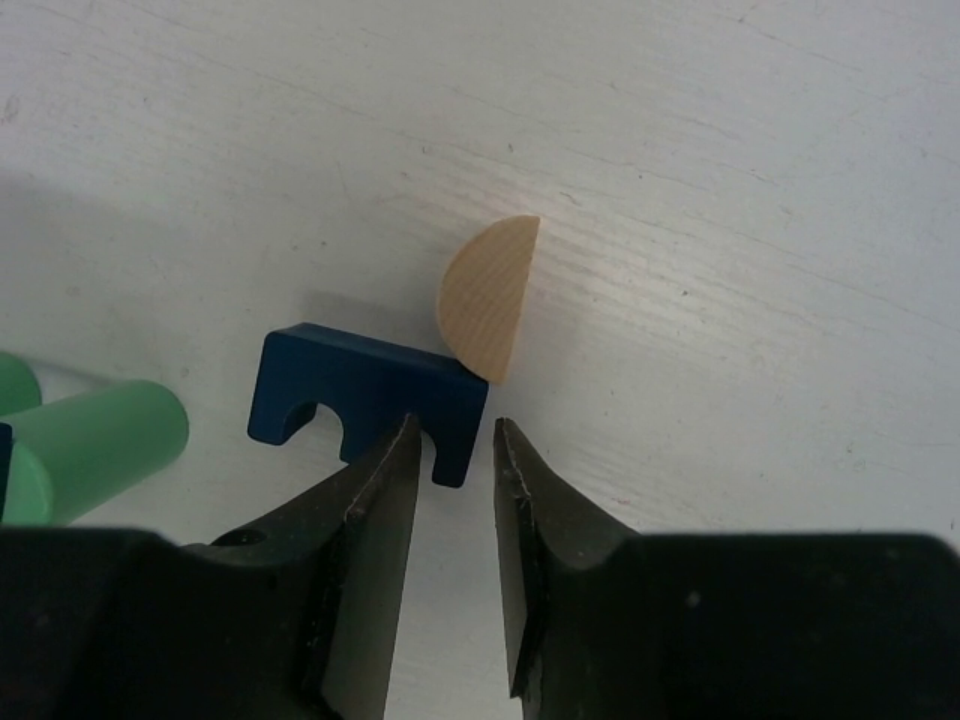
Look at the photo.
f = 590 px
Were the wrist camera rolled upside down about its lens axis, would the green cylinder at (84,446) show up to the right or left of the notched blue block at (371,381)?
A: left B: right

B

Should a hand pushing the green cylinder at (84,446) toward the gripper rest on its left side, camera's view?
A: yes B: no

A

